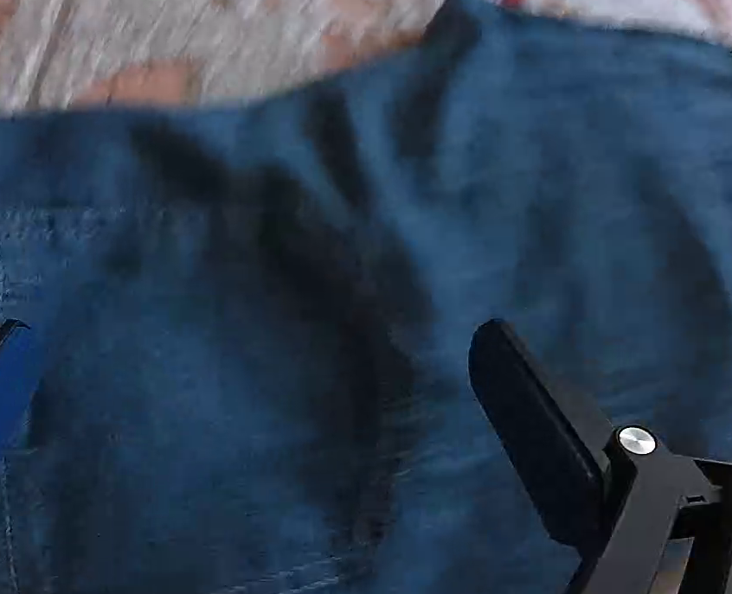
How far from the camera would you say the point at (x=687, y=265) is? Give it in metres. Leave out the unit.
0.19
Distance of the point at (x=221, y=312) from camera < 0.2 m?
Yes
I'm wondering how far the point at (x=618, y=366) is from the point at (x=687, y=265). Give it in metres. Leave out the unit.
0.06
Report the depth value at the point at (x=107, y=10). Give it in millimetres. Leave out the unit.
171
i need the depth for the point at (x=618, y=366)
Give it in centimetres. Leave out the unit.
17
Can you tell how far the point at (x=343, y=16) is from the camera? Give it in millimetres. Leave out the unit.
201
